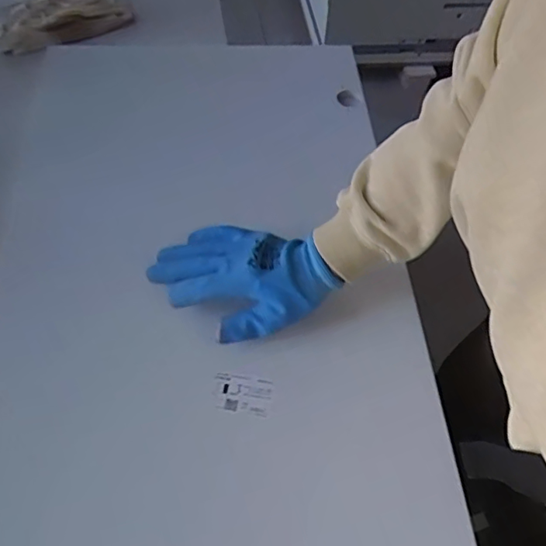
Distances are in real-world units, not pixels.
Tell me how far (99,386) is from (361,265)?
35.0cm

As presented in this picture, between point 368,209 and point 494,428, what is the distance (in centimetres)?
36.0

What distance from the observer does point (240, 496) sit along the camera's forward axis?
2.305ft

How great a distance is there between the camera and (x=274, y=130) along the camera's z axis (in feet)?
3.65

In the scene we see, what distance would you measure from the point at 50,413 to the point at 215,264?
0.29 metres

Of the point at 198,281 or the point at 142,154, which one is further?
the point at 142,154

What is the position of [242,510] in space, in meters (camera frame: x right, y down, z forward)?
(-0.039, 0.307, 0.703)

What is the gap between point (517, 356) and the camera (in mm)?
292

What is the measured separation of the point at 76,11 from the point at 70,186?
0.29 m

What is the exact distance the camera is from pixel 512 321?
0.961 feet

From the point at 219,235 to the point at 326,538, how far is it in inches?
16.87

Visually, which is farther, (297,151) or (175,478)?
(297,151)

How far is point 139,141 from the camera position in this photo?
0.99 m

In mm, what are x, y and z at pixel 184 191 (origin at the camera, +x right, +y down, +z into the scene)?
(-182, -168, 1134)

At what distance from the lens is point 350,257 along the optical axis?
515mm

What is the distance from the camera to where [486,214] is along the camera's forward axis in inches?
11.68

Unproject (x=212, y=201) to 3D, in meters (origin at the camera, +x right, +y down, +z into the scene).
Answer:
(-0.132, -0.158, 1.212)

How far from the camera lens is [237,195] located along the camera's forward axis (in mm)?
1231

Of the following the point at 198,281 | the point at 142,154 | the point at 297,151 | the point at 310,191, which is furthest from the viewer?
the point at 310,191

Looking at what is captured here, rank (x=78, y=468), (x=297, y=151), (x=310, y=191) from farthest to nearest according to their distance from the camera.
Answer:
(x=310, y=191) > (x=297, y=151) > (x=78, y=468)

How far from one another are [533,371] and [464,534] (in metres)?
0.51

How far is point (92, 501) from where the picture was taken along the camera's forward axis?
2.201ft

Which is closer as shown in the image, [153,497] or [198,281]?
[198,281]
